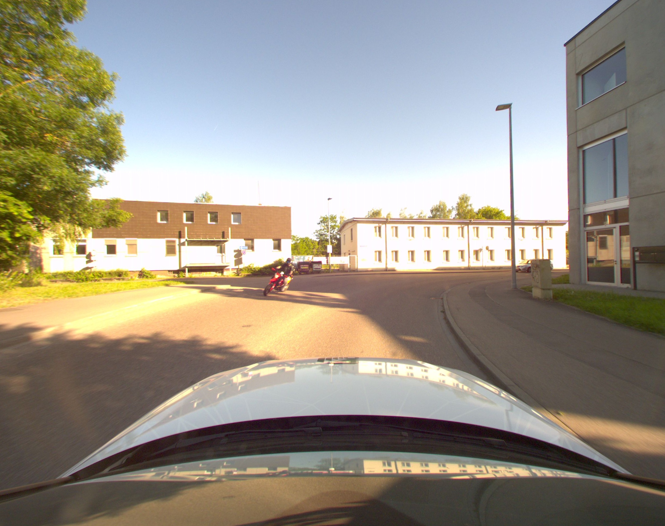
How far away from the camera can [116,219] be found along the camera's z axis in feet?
38.1

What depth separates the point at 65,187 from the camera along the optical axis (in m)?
8.58

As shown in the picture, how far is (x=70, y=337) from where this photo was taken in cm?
506

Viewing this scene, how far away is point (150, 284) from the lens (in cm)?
1464

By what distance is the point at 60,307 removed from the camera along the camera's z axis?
771 centimetres

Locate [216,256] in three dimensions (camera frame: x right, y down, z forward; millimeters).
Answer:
(-12216, -673, 27062)

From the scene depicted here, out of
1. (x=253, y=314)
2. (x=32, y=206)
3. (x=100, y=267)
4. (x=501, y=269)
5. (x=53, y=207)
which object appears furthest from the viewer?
(x=501, y=269)

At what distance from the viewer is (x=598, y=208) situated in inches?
433

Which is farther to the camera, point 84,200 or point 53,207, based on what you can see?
point 53,207

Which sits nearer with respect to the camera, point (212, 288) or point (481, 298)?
point (481, 298)

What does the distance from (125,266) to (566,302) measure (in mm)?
32147

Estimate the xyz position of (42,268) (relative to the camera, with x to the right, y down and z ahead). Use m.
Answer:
(-25.88, 0.47, 22.96)

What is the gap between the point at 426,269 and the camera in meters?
32.5

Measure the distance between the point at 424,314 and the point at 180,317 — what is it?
22.3 ft

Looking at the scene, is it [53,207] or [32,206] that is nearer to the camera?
[32,206]

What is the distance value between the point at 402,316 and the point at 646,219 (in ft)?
33.9

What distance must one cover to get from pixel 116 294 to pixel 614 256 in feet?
68.8

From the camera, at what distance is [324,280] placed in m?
19.4

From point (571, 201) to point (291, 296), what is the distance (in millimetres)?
13738

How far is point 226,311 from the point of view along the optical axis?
773 cm

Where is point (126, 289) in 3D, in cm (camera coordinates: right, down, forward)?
(-1022, 131, 1277)

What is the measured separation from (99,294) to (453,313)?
14.0m

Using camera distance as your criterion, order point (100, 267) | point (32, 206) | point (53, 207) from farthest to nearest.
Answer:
point (100, 267) > point (53, 207) > point (32, 206)
